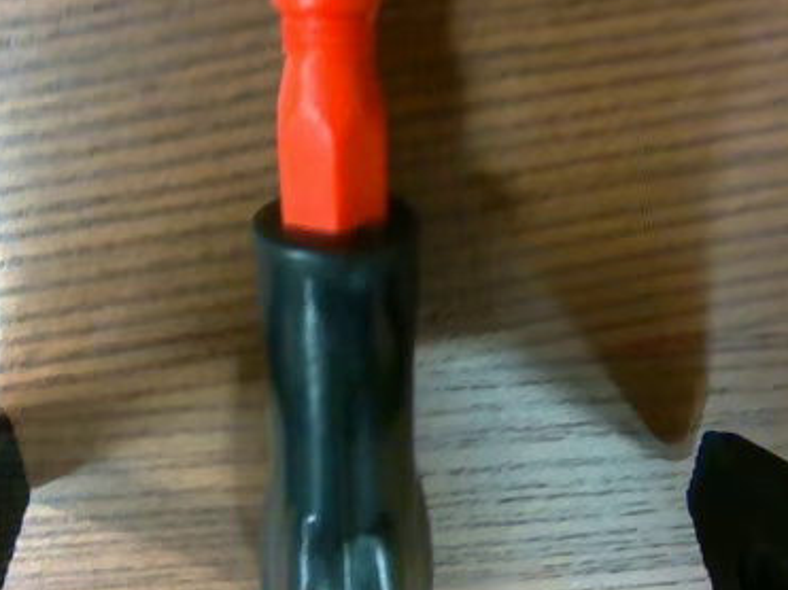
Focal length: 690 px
The red screwdriver at (x=345, y=529) lies at roughly 81 millimetres from the camera.
